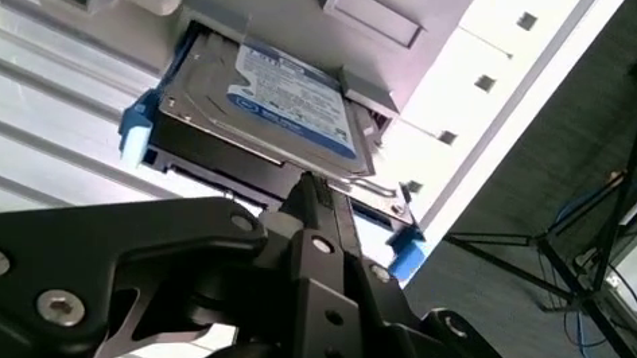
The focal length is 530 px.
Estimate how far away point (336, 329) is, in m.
0.090
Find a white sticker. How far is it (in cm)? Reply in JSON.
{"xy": [290, 94], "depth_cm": 24.2}
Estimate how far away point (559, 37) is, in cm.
30.7
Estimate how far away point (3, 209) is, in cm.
37.0
